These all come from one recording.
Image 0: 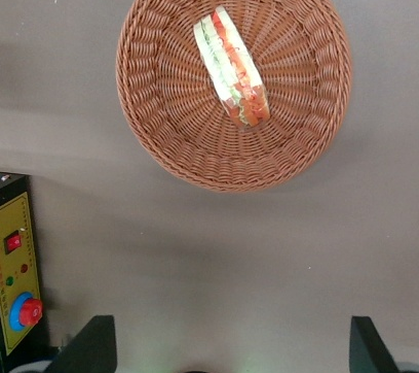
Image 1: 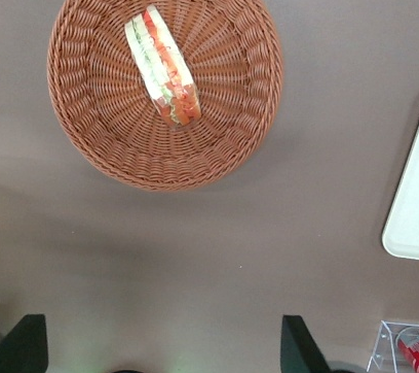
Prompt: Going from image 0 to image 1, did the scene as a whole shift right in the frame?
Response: no

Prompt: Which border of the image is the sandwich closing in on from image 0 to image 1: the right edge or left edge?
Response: left edge

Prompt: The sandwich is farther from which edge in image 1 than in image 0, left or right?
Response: right

